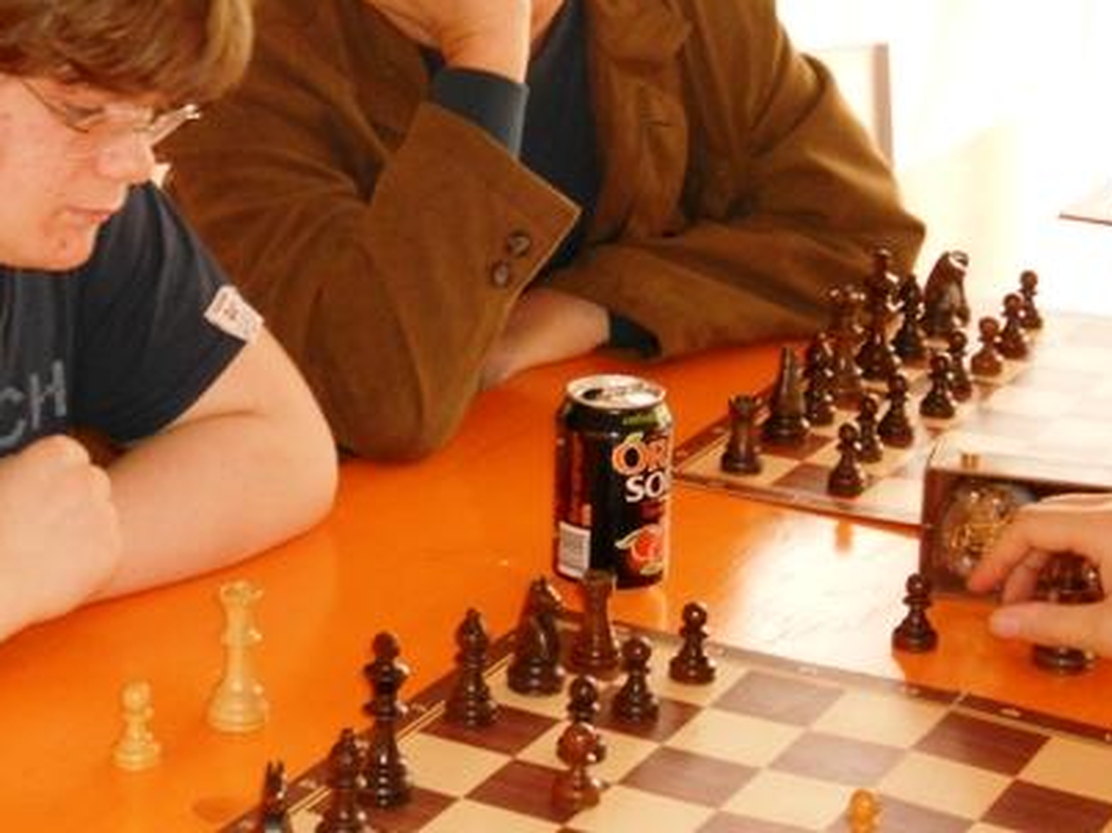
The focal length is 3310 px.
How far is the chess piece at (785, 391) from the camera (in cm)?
211.6
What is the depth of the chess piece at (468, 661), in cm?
168.5
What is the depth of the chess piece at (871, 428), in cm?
206.5
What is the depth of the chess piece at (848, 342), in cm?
216.4
